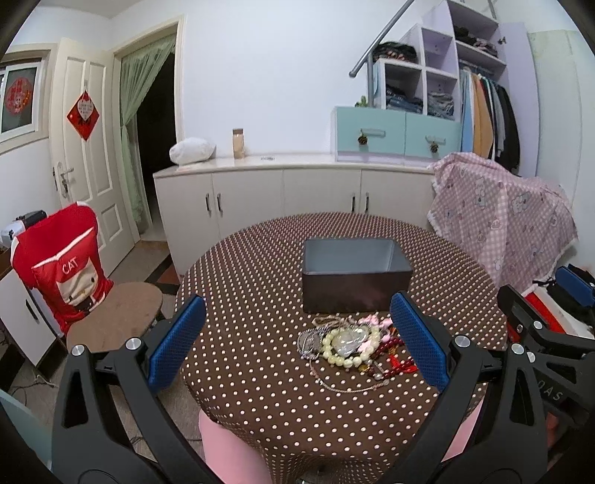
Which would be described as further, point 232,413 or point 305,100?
point 305,100

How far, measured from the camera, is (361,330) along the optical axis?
241 millimetres

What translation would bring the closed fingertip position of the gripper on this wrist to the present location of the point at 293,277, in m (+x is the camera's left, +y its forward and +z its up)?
(0.008, 0.237, -0.041)

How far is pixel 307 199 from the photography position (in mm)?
1113

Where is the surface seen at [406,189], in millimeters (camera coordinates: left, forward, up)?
(-539, 1054, 205)

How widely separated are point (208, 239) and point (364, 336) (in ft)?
3.848

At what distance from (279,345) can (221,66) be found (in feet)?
5.555

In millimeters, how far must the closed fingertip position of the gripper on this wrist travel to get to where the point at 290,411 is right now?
138

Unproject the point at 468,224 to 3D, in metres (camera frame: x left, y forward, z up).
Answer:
(-0.757, 0.826, 0.027)

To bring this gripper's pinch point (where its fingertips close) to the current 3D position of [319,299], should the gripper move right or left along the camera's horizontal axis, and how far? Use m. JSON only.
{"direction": "right", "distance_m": 0.027}

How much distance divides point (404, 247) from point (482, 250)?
53.9 centimetres

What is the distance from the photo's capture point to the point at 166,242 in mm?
1977

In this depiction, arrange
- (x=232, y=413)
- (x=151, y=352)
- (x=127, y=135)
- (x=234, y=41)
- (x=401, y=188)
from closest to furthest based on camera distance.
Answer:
(x=151, y=352)
(x=232, y=413)
(x=401, y=188)
(x=234, y=41)
(x=127, y=135)

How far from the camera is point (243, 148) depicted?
136.3cm

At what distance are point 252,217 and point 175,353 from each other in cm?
112.2

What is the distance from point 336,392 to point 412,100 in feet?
4.213

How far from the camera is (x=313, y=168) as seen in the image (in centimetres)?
105.1

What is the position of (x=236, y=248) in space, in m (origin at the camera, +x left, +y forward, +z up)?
(0.126, 0.454, -0.037)

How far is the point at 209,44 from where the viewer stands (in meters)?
1.157

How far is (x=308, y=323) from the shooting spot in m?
0.275

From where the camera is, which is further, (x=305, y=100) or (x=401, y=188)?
(x=305, y=100)

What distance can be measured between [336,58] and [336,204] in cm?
100.0

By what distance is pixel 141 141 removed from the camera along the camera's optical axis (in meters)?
1.905

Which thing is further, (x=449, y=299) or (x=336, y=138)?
(x=336, y=138)

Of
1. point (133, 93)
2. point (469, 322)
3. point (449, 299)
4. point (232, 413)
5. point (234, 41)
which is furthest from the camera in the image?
point (133, 93)

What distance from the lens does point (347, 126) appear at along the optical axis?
3.414ft

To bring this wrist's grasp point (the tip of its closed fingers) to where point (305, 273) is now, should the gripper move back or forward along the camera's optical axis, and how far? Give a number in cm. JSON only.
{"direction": "forward", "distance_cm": 13.8}
